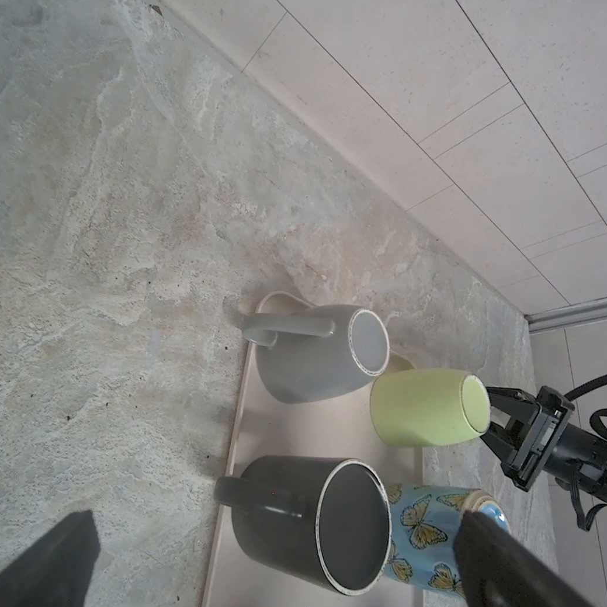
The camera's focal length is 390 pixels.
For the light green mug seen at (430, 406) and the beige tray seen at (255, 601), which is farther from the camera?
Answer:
Farther: the light green mug
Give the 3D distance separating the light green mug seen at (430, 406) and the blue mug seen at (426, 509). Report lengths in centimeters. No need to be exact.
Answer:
It comes to 9cm.
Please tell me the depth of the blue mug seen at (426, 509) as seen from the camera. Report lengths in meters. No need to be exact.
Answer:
The blue mug seen at (426, 509) sits about 0.36m away.
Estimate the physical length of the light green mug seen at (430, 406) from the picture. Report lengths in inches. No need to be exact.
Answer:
That's around 5in.
